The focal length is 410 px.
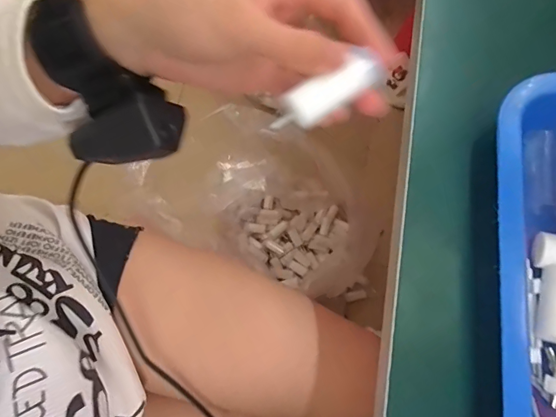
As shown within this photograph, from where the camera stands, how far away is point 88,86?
22.7cm

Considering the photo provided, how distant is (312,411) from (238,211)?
615 millimetres

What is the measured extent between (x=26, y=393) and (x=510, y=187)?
1.138 ft

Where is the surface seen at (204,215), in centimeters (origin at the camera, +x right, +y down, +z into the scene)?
(-13.3, 1.3, 75.2)

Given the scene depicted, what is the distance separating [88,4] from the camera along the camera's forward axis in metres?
0.205

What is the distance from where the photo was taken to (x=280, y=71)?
0.237m

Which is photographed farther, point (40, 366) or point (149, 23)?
point (40, 366)

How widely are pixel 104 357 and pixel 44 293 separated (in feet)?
0.235

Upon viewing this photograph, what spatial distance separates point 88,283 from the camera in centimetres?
35.9

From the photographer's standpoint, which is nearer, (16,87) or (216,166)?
(16,87)

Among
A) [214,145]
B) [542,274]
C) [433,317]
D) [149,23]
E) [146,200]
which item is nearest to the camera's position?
[149,23]

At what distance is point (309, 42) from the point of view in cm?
19.7

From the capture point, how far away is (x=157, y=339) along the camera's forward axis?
1.177 feet

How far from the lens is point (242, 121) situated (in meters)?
0.666

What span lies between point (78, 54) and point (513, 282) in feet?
0.870

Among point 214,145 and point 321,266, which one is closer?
point 214,145

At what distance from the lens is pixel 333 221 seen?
0.943m

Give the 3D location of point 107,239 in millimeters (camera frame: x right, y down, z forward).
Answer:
(-183, 33, 447)

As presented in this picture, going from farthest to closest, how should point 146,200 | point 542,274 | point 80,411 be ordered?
1. point 146,200
2. point 80,411
3. point 542,274

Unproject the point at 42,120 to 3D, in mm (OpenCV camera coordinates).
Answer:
(-133, -50, 237)

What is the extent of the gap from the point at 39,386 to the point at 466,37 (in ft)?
1.654

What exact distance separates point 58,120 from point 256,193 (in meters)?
0.682

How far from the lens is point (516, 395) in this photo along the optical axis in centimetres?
21.2
